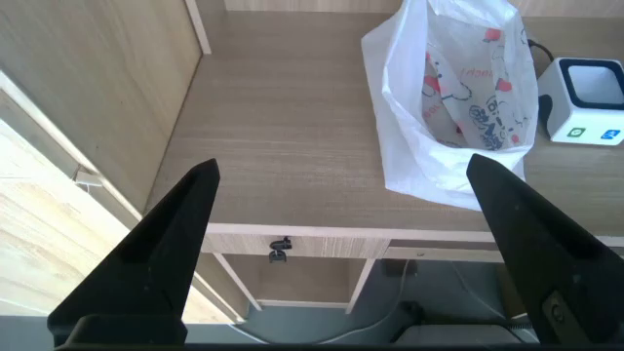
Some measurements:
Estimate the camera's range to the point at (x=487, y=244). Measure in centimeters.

about 44 cm

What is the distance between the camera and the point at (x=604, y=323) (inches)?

about 3 in

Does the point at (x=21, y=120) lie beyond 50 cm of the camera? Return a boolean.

false

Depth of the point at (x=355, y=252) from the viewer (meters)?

about 0.48 m

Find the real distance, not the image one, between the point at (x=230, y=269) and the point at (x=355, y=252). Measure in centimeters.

about 28 cm

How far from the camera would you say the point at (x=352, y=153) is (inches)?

about 17 in

